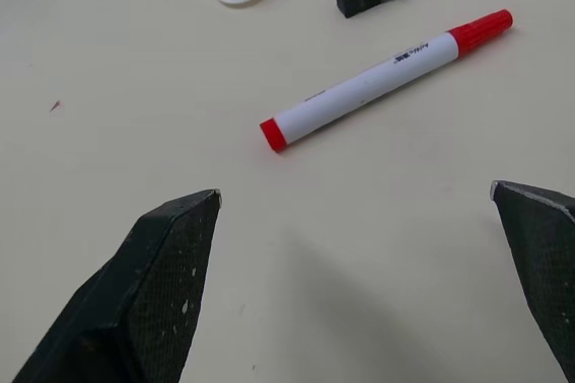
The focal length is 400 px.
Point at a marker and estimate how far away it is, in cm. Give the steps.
Pixel: (294, 123)
Endpoints: (266, 139), (509, 12)
Size in the image = √((509 − 266)² + (139 − 12)²) = 274 px
True size ≈ 12.8 cm
Distance from the camera = focal length × true size ÷ size in the image = 400 × 12.8 ÷ 274 = 18.7 cm
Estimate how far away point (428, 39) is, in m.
0.20
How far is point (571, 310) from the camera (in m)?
0.07
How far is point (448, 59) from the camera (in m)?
0.18
